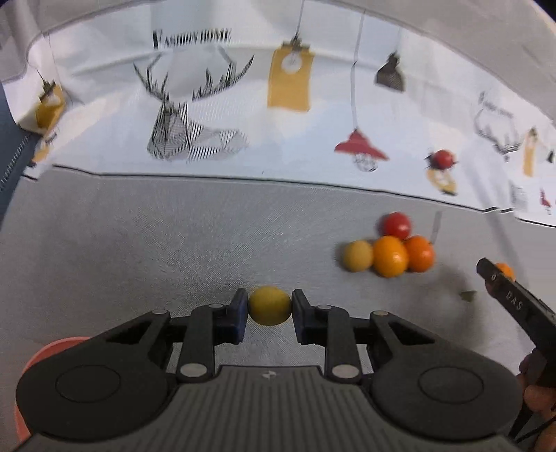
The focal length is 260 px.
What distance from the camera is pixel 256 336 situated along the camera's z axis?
199 mm

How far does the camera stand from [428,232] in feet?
0.89

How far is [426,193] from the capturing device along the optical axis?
0.993 feet

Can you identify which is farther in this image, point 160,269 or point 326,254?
point 326,254

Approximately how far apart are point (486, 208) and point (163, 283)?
1.510 feet

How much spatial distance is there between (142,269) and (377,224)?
241mm

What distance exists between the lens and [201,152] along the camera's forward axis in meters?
0.28

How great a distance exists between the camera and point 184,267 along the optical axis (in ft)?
0.72

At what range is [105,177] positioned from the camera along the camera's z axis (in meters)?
0.25

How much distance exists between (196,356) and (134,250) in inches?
7.35

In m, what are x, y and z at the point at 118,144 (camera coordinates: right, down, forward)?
(-0.194, -0.111, 0.274)

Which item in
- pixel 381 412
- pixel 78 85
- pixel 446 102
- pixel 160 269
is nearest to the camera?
pixel 381 412

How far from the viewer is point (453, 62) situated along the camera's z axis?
0.30 meters

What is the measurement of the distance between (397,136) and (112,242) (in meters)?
0.40

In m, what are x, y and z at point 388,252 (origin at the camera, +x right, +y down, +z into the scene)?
(0.111, 0.019, 0.227)

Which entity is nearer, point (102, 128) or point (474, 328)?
point (474, 328)

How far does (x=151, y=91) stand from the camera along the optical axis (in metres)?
0.31

